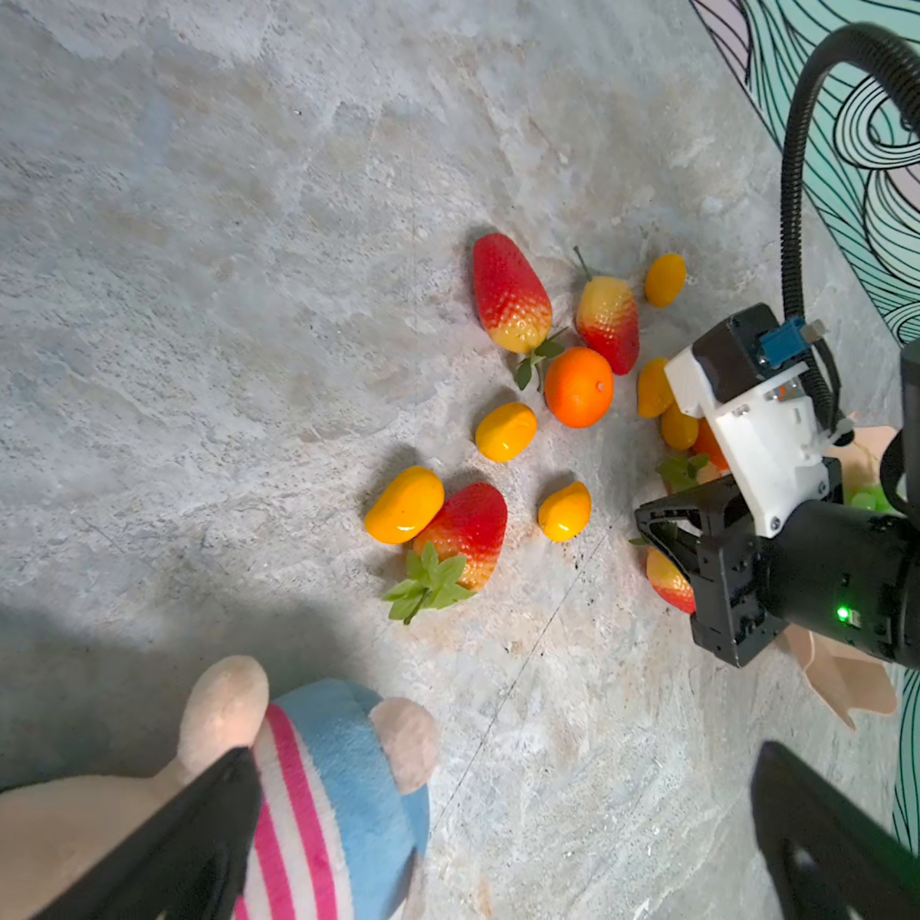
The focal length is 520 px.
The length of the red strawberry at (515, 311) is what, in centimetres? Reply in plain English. The longest visible dimension of the red strawberry at (515, 311) is 6.0 centimetres.
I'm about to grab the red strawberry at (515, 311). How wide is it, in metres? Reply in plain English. Width-wise, the red strawberry at (515, 311) comes in at 0.035 metres.
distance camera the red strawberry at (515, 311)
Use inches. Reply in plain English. The distance from the camera to the red strawberry at (515, 311) is 10.2 inches.
